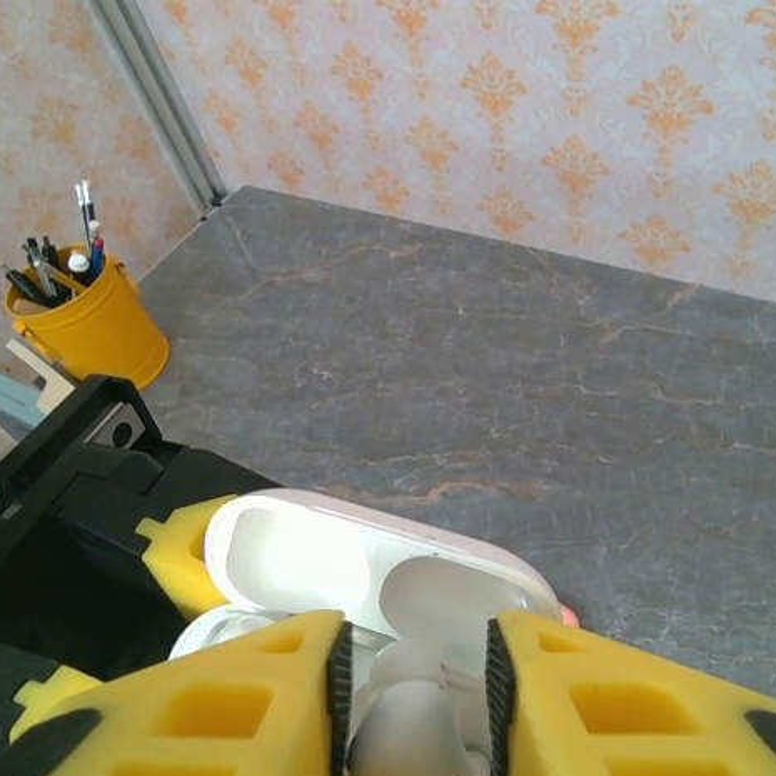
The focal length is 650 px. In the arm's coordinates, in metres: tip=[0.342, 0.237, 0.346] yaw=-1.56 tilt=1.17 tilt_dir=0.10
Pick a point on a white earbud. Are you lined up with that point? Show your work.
White earbud: at (409, 710)
Spot straight below the gripper: (427, 650)
Offset right in the picture ≈ -0.002 m
Offset up in the picture ≈ -0.009 m
Picture right, in the arm's axes = (cos(yaw), sin(yaw)) = (cos(-1.56), sin(-1.56)) = (0.011, -1.000)
Picture up, in the arm's axes = (-sin(yaw), cos(yaw)) = (1.000, 0.011)
Move = offset right · picture right + offset up · picture up = -0.002 · (0.011, -1.000) + (-0.009) · (1.000, 0.011) = (-0.009, 0.002) m
Goal = tip + move = (0.342, 0.237) + (-0.009, 0.002) = (0.333, 0.239) m
Distance to move = √((-0.009)² + 0.002²) = 0.009 m
Lined up (within 0.02 m)? 0.009 < 0.02, so yes
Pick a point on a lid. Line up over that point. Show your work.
Lid: at (304, 553)
Spot straight below the gripper: (427, 650)
Offset right in the picture ≈ -0.022 m
Offset up in the picture ≈ 0.019 m
Picture right, in the arm's axes = (cos(yaw), sin(yaw)) = (cos(-1.56), sin(-1.56)) = (0.011, -1.000)
Picture up, in the arm's axes = (-sin(yaw), cos(yaw)) = (1.000, 0.011)
Move = offset right · picture right + offset up · picture up = -0.022 · (0.011, -1.000) + 0.019 · (1.000, 0.011) = (0.019, 0.022) m
Goal = tip + move = (0.342, 0.237) + (0.019, 0.022) = (0.361, 0.259) m
Distance to move = √(0.019² + 0.022²) = 0.029 m
Already lined up (within 0.02 m)? 0.029 ≥ 0.02, so no
